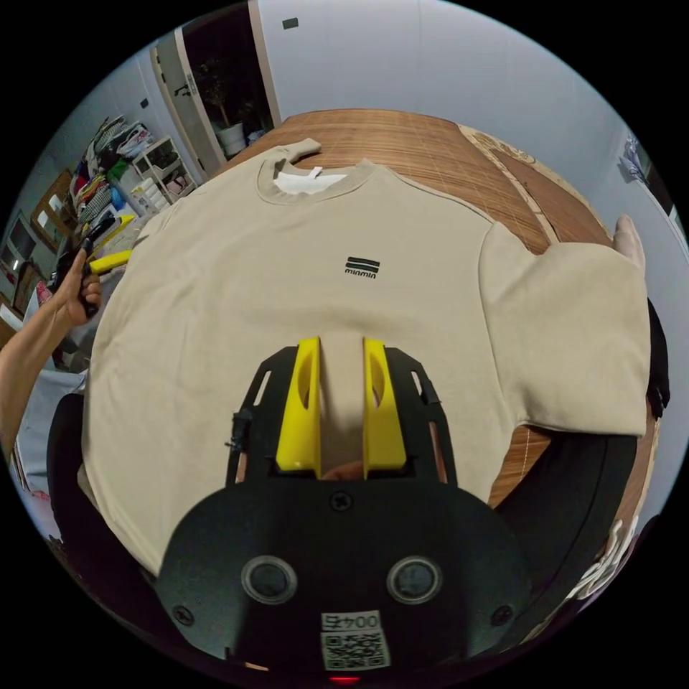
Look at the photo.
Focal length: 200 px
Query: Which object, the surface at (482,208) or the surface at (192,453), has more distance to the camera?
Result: The surface at (482,208) is further.
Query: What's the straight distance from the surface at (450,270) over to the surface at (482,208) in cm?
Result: Estimated: 20.4 cm.
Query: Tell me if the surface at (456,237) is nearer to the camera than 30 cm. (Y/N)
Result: Y.
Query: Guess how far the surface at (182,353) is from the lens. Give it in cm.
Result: Depth: 19.4 cm.
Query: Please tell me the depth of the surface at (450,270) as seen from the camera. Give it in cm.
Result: Its depth is about 19.8 cm.
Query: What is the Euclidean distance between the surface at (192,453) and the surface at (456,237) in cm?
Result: Just about 39.9 cm.
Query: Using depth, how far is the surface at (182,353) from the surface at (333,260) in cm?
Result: approx 21.0 cm
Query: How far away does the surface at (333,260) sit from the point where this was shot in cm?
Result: Somewhere near 21.6 cm.
